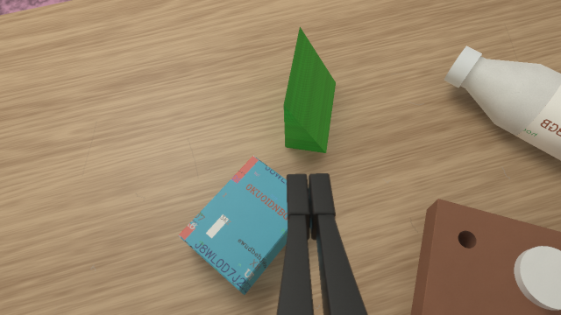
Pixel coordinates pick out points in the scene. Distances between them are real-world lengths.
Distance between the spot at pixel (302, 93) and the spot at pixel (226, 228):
11.0cm
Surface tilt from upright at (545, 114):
40 degrees
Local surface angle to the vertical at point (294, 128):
0 degrees
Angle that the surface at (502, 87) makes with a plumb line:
41 degrees
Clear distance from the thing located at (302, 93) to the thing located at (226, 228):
3.1cm
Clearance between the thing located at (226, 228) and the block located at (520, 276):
8.0cm
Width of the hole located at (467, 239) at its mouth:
1.1cm
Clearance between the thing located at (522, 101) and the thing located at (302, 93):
8.7cm
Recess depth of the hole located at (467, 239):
1.7cm
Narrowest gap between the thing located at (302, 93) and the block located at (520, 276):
8.5cm
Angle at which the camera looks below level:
64 degrees
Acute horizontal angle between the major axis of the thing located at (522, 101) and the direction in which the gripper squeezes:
39 degrees
